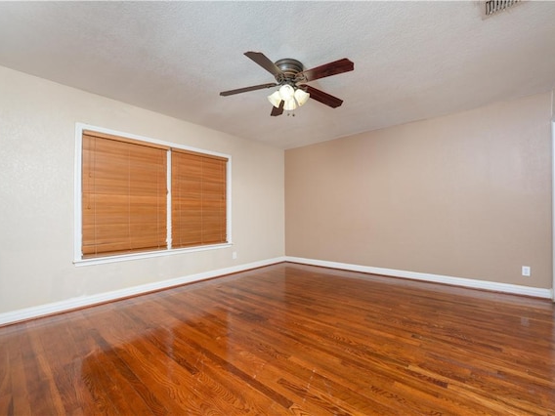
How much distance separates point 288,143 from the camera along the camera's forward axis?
5631 mm

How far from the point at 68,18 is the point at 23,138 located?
5.23ft

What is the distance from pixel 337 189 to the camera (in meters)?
5.27

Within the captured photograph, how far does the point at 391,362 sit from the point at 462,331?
40.0 inches

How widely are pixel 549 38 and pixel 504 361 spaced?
2.77 metres

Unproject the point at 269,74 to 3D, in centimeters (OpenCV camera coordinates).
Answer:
(-9, -147, 288)

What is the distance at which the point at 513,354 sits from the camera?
2005 millimetres

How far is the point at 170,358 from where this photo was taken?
2.12m

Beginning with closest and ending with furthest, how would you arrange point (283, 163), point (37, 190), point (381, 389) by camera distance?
point (381, 389) → point (37, 190) → point (283, 163)

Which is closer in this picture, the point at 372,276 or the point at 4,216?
the point at 4,216

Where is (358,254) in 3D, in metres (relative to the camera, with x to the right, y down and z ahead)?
(1.55, 0.89, 4.95)

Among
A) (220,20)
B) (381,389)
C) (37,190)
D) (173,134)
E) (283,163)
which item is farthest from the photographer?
(283,163)

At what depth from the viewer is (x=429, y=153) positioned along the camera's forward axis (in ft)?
13.7

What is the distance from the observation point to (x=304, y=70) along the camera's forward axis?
2518mm

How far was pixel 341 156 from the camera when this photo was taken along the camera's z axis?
5215 mm

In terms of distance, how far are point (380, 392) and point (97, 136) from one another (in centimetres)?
407

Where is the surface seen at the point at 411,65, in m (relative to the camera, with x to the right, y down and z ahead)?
(1.40, -1.47, 2.66)

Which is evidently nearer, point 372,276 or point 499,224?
point 499,224

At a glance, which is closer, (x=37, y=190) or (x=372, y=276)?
(x=37, y=190)

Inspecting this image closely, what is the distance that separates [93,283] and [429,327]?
12.9ft

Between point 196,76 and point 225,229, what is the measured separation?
280 centimetres

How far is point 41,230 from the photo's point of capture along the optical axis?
3.05 meters

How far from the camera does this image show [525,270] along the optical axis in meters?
3.37
